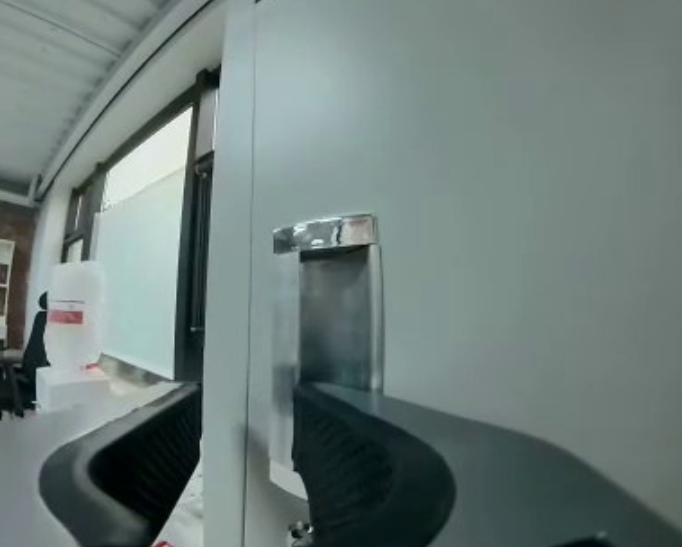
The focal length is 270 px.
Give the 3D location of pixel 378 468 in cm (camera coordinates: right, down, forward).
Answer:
(1.2, 4.9, 6.5)

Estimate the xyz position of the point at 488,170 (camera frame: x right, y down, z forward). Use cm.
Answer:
(4.9, -3.2, 8.6)

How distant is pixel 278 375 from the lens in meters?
0.108

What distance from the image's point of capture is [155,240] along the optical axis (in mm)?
1399

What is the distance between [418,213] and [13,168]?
450.6 centimetres

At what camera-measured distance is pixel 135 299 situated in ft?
4.726

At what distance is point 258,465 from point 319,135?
15.1 cm

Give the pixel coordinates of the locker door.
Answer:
(535,191)

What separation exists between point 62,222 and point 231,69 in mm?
3702

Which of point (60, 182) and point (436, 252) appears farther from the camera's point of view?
point (60, 182)

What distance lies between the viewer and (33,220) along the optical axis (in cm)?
212.3

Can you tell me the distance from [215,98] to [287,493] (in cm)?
178.4

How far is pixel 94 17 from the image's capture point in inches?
30.20

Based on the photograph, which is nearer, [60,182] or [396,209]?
[396,209]

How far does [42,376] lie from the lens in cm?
66.4

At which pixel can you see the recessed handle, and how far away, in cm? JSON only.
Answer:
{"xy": [333, 306], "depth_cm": 10.7}

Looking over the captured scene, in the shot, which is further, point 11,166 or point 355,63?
point 11,166

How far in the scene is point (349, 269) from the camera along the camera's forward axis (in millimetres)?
107

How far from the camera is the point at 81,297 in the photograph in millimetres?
809
